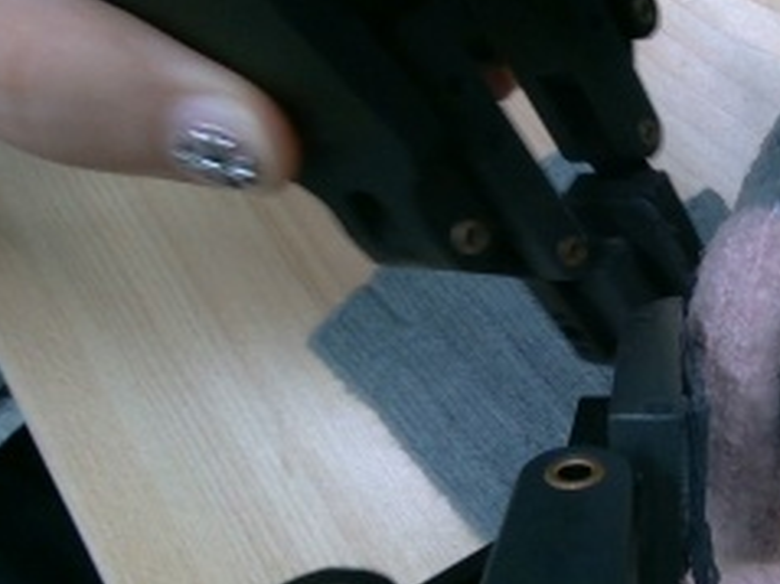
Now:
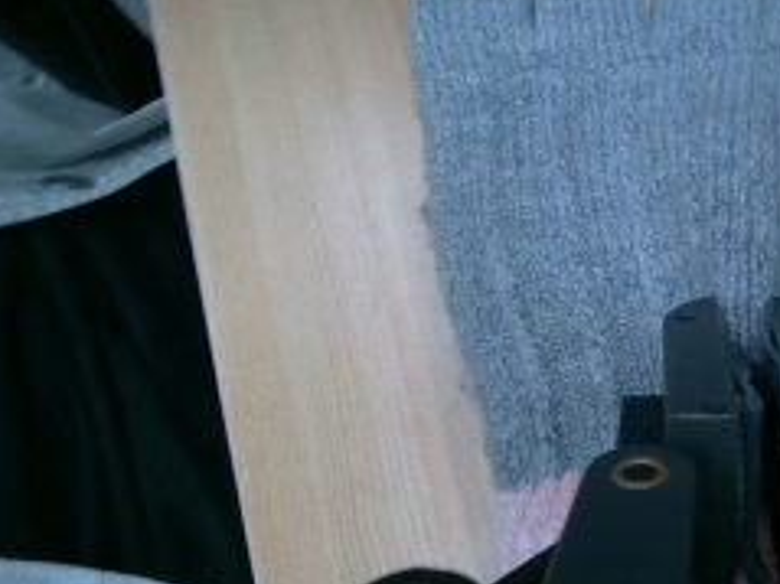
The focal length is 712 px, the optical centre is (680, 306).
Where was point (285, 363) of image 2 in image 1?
[201, 565]
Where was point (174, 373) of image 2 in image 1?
out of view
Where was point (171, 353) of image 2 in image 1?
out of view
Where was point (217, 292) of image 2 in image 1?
[97, 516]
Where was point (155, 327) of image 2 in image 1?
out of view
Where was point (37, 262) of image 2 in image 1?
out of view
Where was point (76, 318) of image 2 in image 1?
out of view
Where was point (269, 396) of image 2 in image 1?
out of view
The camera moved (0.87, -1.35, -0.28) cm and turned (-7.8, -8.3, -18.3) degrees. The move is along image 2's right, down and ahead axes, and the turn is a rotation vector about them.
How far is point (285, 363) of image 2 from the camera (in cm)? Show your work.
Match in image 1: (201, 565)
Lens distortion: small
With the camera's turn undone = (201, 565) rotated by (7.8, 8.3, 18.3) degrees = (311, 316)
Parallax in y = 316 - 363 = -47 px
Pixels from centre = 316 - 306 = 10 px
Depth = (focal length · move down - pixels from centre · move ahead) / parallax = (712 · (-1.35) - 10 · (-0.28)) / (-47) = (-961.2 - (-2.8)) / (-47) = -958.4 / (-47) = 20.4 cm
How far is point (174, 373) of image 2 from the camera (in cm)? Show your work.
Match in image 1: out of view, so can't triangulate
Estimated depth ≈ 22.7 cm
